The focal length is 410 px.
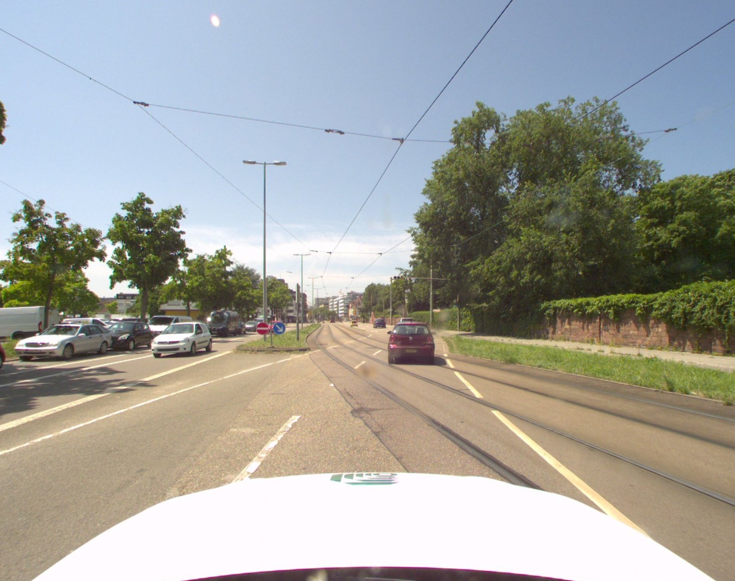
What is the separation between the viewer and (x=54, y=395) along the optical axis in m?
7.94

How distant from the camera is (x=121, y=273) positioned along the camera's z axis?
98.2 feet

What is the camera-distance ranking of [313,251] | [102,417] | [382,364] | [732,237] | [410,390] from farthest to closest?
1. [732,237]
2. [313,251]
3. [382,364]
4. [410,390]
5. [102,417]

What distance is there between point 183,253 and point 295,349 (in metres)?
16.9

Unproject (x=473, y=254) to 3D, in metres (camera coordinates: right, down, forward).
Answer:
(8.93, -2.91, 35.47)

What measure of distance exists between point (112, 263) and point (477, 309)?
28.8 metres

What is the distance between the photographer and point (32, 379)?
10.6 m

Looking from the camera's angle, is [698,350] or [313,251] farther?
[313,251]

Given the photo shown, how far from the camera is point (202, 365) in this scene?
519 inches

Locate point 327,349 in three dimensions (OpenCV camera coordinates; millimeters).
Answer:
(-2180, 3102, 21608)

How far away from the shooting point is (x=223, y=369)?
1226cm

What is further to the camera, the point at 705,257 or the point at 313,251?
the point at 705,257

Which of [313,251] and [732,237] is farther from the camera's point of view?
[732,237]

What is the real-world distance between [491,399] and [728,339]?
12433 millimetres

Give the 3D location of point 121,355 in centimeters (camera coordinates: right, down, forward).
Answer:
(-1155, 300, 1879)

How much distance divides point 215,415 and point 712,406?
27.0ft

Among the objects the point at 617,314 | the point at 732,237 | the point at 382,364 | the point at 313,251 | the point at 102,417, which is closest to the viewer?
the point at 102,417

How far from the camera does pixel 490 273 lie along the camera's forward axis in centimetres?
2828

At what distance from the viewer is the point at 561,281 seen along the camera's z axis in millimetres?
26258

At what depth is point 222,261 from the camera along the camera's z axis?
4516 centimetres

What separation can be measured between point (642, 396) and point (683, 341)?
11497 mm

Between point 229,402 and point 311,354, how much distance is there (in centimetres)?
1045

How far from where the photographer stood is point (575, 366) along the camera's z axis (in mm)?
11681
